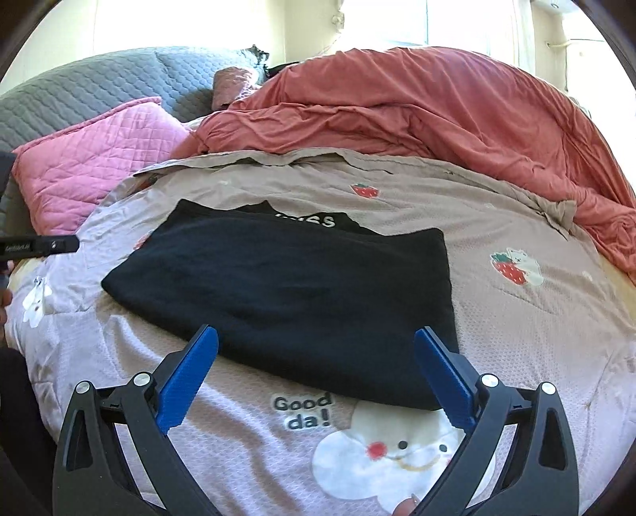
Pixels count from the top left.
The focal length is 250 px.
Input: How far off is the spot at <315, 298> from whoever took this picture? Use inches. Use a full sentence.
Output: The camera is separated from the spot at <315, 298> by 8.9 in.
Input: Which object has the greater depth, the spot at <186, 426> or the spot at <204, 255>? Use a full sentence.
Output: As for the spot at <186, 426> and the spot at <204, 255>, the farther away is the spot at <204, 255>.
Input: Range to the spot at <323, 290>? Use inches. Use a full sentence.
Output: The spot at <323, 290> sits 9.2 in from the camera.
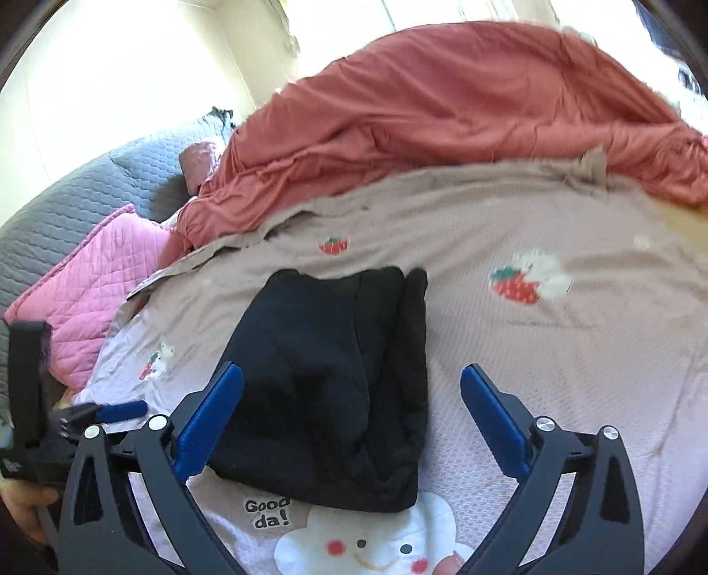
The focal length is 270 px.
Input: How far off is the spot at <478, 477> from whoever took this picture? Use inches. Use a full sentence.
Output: The camera is separated from the spot at <478, 477> by 5.3 in.
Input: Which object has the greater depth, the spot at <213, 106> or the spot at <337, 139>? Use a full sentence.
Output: As for the spot at <213, 106> and the spot at <337, 139>, the farther away is the spot at <213, 106>.
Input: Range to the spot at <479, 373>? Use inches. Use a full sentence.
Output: The spot at <479, 373> sits 3.7 in from the camera.
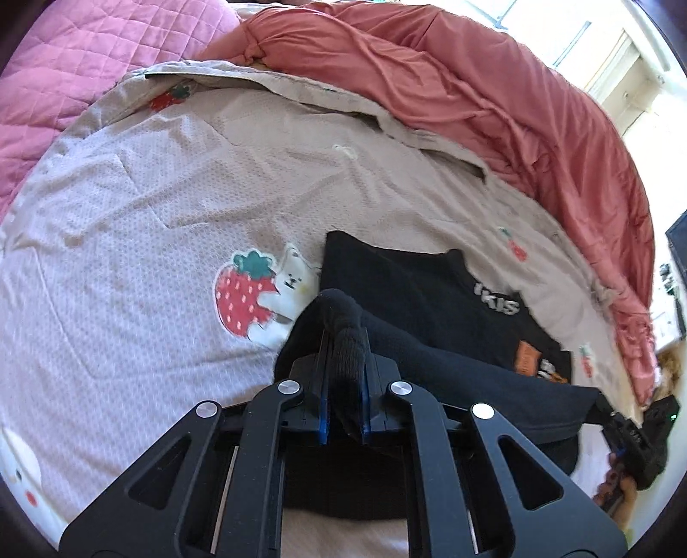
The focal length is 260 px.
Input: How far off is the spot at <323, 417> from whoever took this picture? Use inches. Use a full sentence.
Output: The camera is separated from the spot at <323, 417> by 2.6 in.
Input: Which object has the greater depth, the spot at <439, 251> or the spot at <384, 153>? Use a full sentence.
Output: As for the spot at <439, 251> and the spot at <384, 153>, the farther away is the spot at <384, 153>.
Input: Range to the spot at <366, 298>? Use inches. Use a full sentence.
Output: The spot at <366, 298> sits 7.7 in from the camera.
